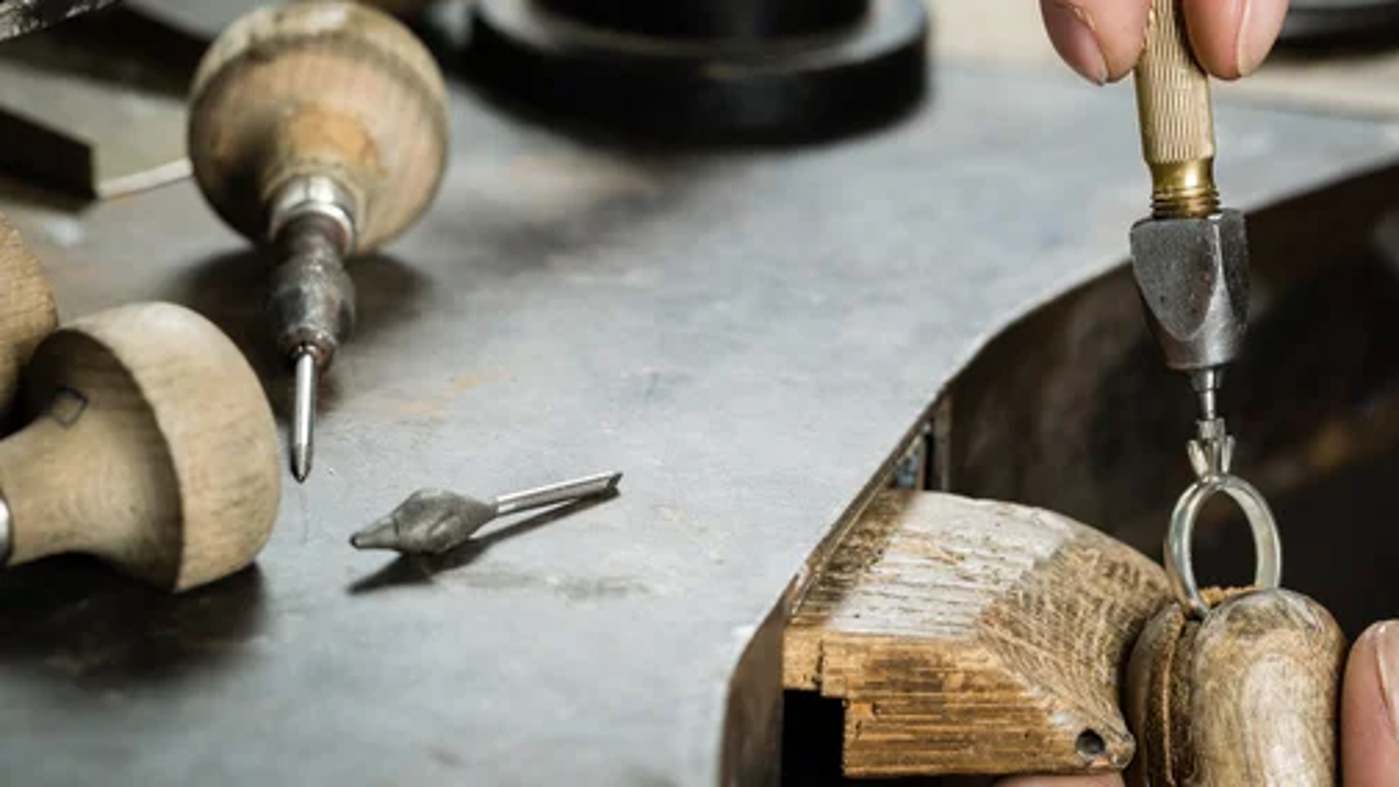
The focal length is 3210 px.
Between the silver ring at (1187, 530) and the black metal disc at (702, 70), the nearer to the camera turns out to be the silver ring.
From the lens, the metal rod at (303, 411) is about 501 millimetres away.
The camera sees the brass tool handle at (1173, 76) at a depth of 517 millimetres.
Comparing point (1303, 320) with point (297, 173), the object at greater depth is point (1303, 320).
